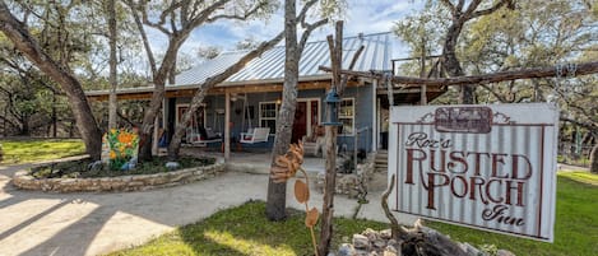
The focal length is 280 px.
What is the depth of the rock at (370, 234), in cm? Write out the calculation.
Opposite edges: (362, 231), (379, 237)
Actual size ≈ 17.3 cm
Size in the image = √((379 − 362)² + (237 − 231)²) = 18 px
Depth = focal length × actual size ÷ size in the image = 280 × 17.3 ÷ 18 = 269.1 cm
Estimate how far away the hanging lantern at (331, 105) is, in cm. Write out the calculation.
Opposite edges: (334, 88), (332, 125)
Actual size ≈ 31.0 cm
Size in the image = √((334 − 332)² + (125 − 88)²) = 37 px
Depth = focal length × actual size ÷ size in the image = 280 × 31.0 ÷ 37 = 234.6 cm
